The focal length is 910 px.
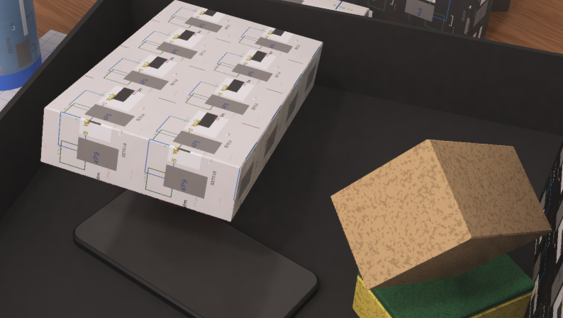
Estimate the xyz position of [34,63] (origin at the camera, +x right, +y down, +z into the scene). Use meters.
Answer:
(-0.201, -0.078, 0.743)

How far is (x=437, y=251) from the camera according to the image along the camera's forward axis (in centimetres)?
45.2

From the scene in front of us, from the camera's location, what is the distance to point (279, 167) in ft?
2.234

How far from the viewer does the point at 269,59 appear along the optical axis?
2.092 ft

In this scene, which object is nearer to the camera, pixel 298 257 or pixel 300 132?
pixel 298 257

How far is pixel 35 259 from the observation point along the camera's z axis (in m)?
0.597

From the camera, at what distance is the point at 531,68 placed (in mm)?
699

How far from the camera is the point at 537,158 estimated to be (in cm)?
70.6

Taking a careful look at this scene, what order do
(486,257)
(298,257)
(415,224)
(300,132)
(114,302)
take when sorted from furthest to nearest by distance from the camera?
(300,132), (298,257), (114,302), (486,257), (415,224)

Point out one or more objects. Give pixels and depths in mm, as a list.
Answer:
- phone [197, 264]: 590 mm
- box [438, 212]: 452 mm
- sponge [450, 301]: 538 mm

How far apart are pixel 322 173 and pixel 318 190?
0.064 feet

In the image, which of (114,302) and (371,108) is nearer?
(114,302)

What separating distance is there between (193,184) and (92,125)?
66mm

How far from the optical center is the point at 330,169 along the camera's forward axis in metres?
0.682

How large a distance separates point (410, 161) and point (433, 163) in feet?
0.045

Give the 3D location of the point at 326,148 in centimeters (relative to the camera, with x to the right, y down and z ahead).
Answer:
(3.5, -0.8, 70.1)

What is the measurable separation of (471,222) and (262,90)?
0.195 metres

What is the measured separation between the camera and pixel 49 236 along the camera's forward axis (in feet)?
2.015
